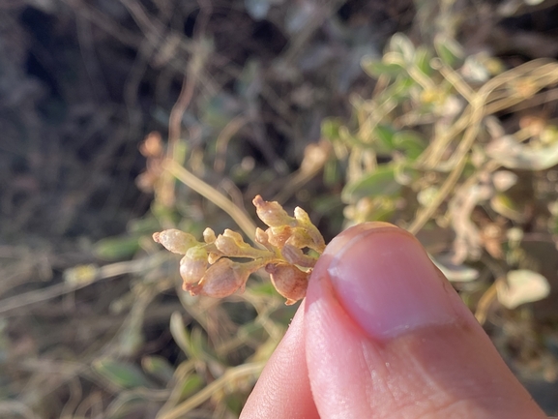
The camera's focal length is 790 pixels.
1. What's the actual width across the green leaf near column 121, row 374? Answer in a sentence.
The true width of the green leaf near column 121, row 374 is 6 millimetres.
